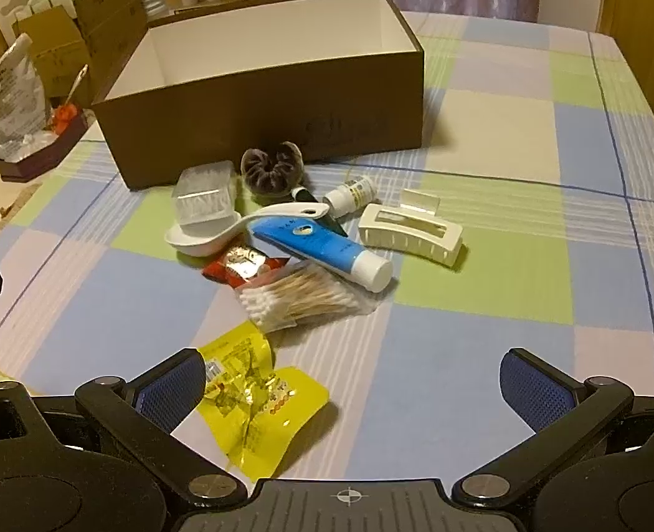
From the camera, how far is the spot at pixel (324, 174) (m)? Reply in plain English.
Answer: The distance from the camera to the spot at pixel (324, 174) is 0.478 m.
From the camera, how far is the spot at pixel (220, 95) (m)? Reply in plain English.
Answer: The distance from the camera to the spot at pixel (220, 95) is 0.416 m.
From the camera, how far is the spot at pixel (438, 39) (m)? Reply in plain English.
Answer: The distance from the camera to the spot at pixel (438, 39) is 0.663 m.
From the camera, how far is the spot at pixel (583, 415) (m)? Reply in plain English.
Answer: The distance from the camera to the spot at pixel (583, 415) is 0.073 m.
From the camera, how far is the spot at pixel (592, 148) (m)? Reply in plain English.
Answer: The distance from the camera to the spot at pixel (592, 148) is 0.459 m.
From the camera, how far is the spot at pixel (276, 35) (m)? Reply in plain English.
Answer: The distance from the camera to the spot at pixel (276, 35) is 0.598 m.
